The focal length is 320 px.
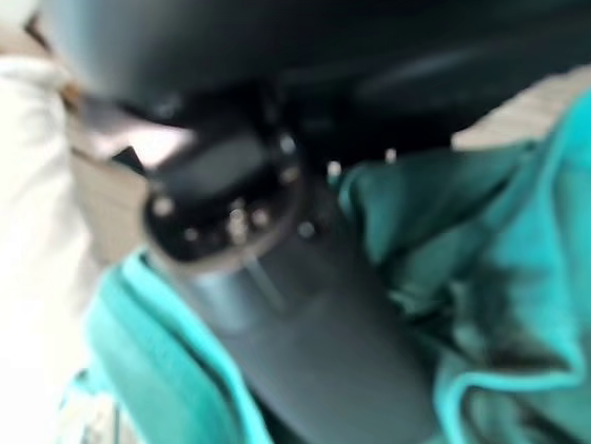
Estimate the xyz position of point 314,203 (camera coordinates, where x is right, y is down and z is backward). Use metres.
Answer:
(0.004, -0.004, -0.065)

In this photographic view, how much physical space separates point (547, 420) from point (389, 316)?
4.4 centimetres

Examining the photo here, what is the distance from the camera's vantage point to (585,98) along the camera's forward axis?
0.091 meters

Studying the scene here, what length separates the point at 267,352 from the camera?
0.070 m

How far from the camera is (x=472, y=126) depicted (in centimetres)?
9.4

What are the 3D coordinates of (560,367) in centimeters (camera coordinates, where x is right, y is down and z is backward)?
(6.1, 3.4, -7.6)

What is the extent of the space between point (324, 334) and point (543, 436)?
59 millimetres

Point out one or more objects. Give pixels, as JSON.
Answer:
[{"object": "teal cloth", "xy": [533, 281]}]

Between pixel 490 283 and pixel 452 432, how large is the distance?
4.0cm

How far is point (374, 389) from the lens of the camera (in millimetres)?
81

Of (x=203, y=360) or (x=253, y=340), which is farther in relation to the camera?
(x=203, y=360)

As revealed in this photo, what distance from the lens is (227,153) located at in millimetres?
67

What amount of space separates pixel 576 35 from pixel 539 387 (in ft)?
0.240

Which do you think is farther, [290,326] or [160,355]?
[160,355]

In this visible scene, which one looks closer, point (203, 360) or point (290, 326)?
point (290, 326)

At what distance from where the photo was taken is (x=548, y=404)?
0.077 metres

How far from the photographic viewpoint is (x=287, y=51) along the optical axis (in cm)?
5.1

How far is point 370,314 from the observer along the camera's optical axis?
0.075m
